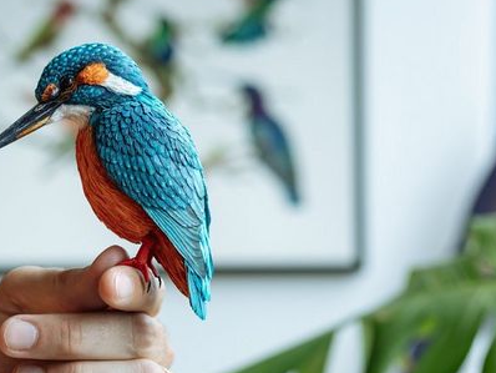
the paper kingfisher sculpture depth: 0.629 meters
point (102, 327) z-depth: 0.706 meters
depth at point (45, 368): 0.714 meters
point (71, 290) range from camera: 0.708 meters
point (111, 197) range from camera: 0.643 meters
